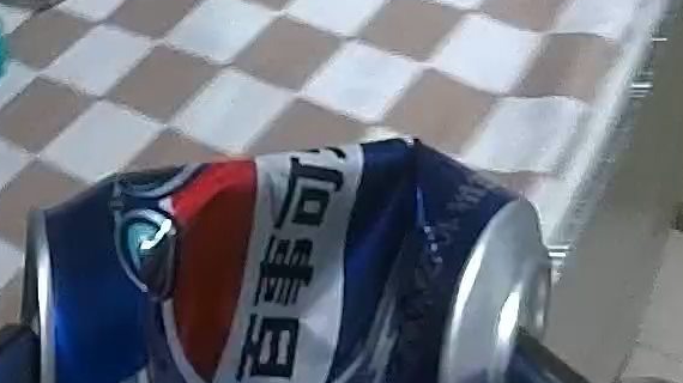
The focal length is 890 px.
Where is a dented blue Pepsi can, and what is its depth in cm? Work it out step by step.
Location: (273, 347)
Opposite edges: (40, 357), (509, 357)
Size in pixels = 509 - 40 = 469 px
True size ≈ 6.4 cm
Distance from the camera = focal length * true size / size in pixels = 890 * 6.4 / 469 = 12.1 cm
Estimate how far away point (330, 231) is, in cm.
12.2
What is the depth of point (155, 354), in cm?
11.9
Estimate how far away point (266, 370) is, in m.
0.116
